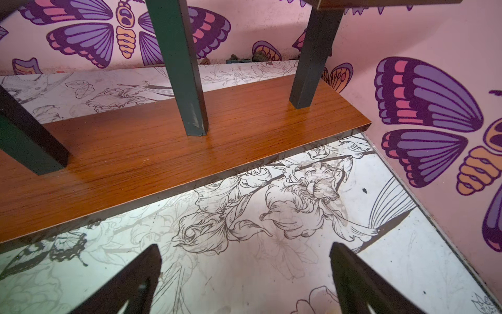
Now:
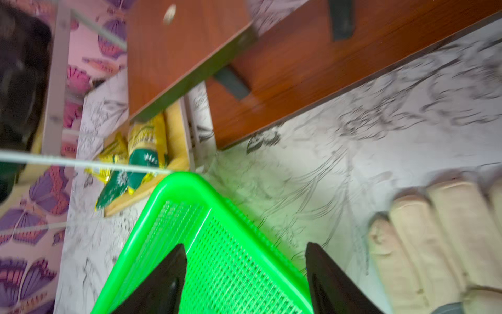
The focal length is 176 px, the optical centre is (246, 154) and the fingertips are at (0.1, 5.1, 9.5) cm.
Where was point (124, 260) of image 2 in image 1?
out of view
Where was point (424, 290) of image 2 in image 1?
out of view
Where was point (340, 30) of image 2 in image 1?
[194, 125]
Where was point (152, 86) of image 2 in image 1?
out of view
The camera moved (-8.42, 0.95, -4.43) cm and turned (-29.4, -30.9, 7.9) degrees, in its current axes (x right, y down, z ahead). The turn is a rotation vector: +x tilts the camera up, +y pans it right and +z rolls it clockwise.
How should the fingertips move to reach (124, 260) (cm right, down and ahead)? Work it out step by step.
Match in image 1: out of view, so can't triangulate
Depth by eye ≈ 25.6 cm
Right of the camera ≈ -17.8 cm
Down from the camera ≈ 14.4 cm
Offset = (right, down, depth) − fingertips = (-17.8, 14.4, 25.6) − (0.1, 5.1, 9.5) = (-17.9, 9.3, 16.1) cm
Would the fingertips close on that exact spot? no
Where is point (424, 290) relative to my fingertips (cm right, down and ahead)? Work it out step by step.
Match in image 1: out of view, so can't triangulate
Depth by eye ≈ 16.6 cm
Right of the camera ≈ 16.8 cm
Down from the camera ≈ 12.0 cm
Offset = (right, down, depth) − fingertips = (16.8, 12.0, 16.6) − (0.1, 5.1, 9.5) = (16.7, 6.9, 7.1) cm
Would the fingertips close on that exact spot? no
